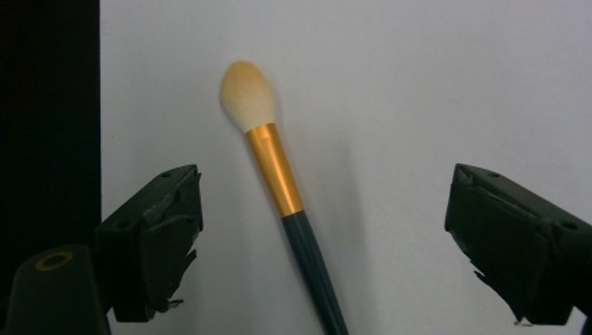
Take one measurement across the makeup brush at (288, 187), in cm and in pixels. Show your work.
Physical span ≈ 12.2 cm
Endpoints: (233, 65), (330, 281)
Span in the image = sqrt((330 - 233)^2 + (281 - 65)^2) = 237 px
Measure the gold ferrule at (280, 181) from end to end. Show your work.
Physical span ≈ 4.7 cm
Endpoints: (259, 126), (293, 213)
Span in the image = sqrt((293 - 259)^2 + (213 - 126)^2) = 93 px
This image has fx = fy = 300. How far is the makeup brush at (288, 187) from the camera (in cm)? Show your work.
Depth = focal length * physical span / span in the image = 300 * 12.2 / 237 = 15.4 cm
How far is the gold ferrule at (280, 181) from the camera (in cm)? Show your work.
Depth = focal length * physical span / span in the image = 300 * 4.7 / 93 = 15.2 cm
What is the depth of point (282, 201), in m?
0.148
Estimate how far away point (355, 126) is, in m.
0.164
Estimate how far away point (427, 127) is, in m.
0.165
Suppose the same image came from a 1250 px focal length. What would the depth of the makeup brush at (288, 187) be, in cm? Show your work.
Depth = focal length * physical span / span in the image = 1250 * 12.2 / 237 = 64.3 cm
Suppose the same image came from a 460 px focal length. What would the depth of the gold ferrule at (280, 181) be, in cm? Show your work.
Depth = focal length * physical span / span in the image = 460 * 4.7 / 93 = 23.2 cm
